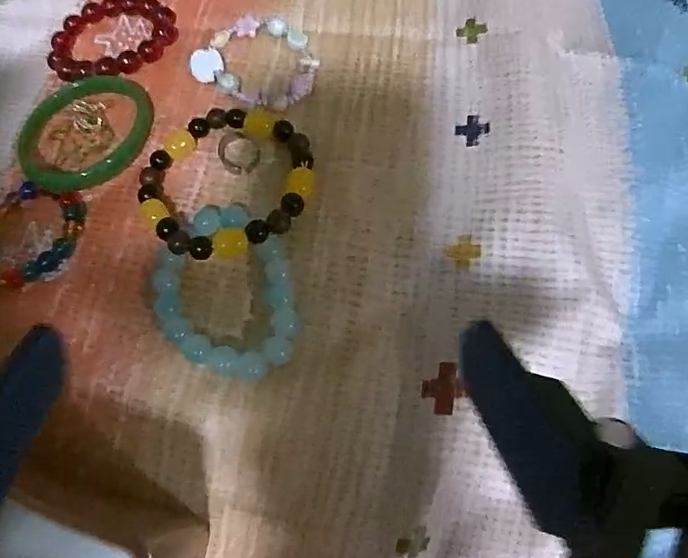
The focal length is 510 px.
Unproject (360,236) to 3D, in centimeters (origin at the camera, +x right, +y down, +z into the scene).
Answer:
(0.7, -1.7, 21.1)

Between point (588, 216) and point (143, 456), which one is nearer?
point (143, 456)

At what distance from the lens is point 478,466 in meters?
0.18

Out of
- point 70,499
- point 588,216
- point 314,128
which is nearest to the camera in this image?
point 70,499

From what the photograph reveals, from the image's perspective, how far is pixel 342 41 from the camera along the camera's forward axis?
0.24 meters

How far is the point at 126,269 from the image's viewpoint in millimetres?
207

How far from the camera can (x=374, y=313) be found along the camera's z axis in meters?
0.20

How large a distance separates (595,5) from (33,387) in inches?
12.07

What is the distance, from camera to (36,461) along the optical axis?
18.1cm

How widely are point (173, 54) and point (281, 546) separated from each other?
0.791 ft

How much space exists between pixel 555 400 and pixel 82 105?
10.04 inches

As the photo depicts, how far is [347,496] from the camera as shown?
17.8 centimetres

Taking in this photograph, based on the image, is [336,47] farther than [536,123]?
Yes

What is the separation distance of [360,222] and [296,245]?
0.03 meters

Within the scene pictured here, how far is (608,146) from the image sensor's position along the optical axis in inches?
8.41

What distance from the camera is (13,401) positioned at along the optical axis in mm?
80

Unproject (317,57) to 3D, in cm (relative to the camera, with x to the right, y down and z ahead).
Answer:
(-1.1, -10.9, 23.7)
